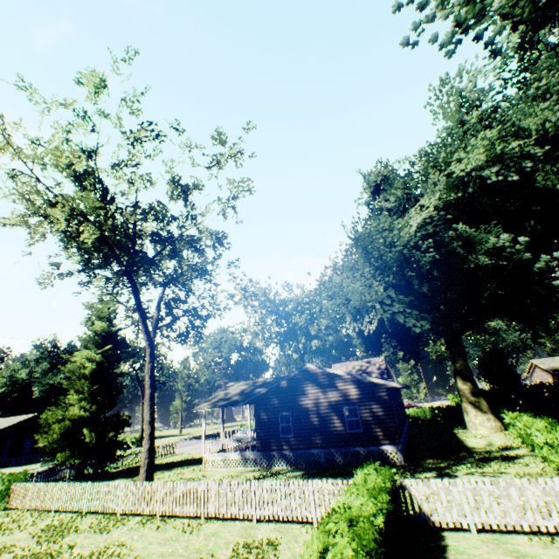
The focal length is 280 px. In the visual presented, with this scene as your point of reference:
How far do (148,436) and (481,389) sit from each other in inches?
1562

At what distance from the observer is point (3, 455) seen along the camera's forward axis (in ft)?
142

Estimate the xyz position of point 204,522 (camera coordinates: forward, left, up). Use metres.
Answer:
(11.42, 3.05, -9.94)

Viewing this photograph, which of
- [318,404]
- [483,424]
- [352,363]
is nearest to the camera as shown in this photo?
[318,404]

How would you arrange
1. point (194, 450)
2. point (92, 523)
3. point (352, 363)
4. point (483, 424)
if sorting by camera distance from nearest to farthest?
point (92, 523), point (483, 424), point (194, 450), point (352, 363)

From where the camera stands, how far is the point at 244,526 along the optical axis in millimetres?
10758

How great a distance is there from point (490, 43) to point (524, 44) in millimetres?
1555

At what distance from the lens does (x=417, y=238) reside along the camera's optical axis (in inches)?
696

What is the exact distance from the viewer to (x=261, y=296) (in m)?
43.8

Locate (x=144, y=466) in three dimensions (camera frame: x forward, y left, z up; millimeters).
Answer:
(15391, 7431, -10317)

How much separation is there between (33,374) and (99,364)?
166ft

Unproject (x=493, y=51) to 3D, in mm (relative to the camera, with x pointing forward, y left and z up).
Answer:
(6738, -5170, 5506)

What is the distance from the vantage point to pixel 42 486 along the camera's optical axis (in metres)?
16.2

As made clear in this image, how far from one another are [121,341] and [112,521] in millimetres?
17663

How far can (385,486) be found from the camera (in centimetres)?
791

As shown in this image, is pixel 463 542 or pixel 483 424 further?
pixel 483 424

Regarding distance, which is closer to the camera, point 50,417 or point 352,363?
point 50,417

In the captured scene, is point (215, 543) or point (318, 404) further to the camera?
point (318, 404)

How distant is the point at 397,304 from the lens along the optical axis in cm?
2498

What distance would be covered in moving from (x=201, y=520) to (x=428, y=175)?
2534 centimetres

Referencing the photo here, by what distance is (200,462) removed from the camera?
25812 mm

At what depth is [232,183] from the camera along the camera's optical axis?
17.5 m

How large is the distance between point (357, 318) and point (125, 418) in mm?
23447
